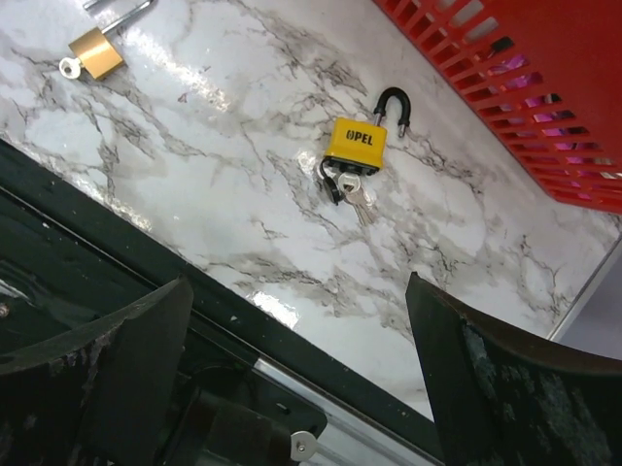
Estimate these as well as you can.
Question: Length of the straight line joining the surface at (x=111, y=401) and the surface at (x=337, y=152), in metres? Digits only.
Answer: 0.248

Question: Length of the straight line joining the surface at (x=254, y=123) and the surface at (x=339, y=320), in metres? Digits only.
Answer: 0.189

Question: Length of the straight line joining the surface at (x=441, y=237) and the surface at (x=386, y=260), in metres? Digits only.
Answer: 0.057

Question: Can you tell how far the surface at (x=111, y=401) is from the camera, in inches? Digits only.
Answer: 3.5

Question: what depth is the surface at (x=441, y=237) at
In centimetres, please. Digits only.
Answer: 35.6

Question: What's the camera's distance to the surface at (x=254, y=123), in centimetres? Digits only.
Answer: 31.8

